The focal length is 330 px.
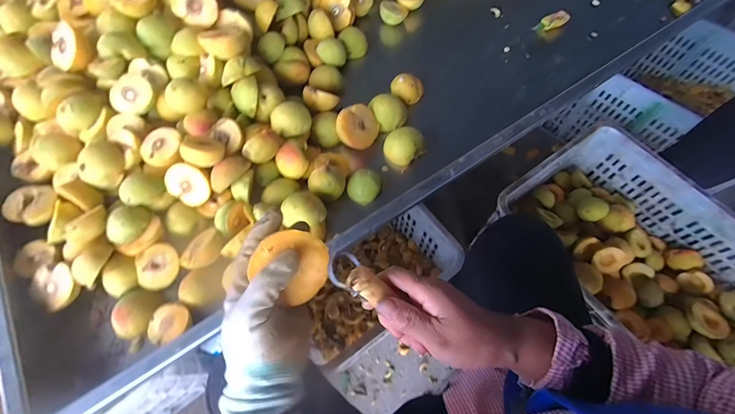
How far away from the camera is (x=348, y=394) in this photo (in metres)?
0.764

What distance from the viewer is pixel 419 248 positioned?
2.612 ft

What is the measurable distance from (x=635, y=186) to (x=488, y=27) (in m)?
0.499

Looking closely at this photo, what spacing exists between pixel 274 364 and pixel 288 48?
21.94 inches

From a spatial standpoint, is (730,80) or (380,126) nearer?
(380,126)

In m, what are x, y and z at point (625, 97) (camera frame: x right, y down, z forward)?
(0.644, -0.274, 0.831)

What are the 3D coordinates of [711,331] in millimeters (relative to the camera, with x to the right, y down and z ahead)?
(660, 239, 638)

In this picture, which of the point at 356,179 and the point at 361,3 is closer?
the point at 356,179

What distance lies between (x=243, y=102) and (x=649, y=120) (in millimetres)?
959

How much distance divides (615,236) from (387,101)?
0.600m

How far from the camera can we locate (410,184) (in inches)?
22.73

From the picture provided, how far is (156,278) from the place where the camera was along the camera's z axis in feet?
1.528

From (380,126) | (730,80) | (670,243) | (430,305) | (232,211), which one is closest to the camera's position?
(430,305)

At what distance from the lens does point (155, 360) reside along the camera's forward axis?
395mm

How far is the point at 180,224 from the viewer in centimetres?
50.4

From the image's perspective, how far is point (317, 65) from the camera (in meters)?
0.651

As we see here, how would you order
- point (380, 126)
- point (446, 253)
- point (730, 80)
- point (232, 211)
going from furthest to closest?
point (730, 80)
point (446, 253)
point (380, 126)
point (232, 211)

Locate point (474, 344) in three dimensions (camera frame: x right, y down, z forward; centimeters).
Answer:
(8.3, 10.6, 25.8)

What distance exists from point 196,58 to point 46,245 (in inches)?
14.38

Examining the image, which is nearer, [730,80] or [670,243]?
[670,243]

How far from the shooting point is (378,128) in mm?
587

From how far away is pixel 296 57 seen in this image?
24.30 inches

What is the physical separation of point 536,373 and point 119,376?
446mm
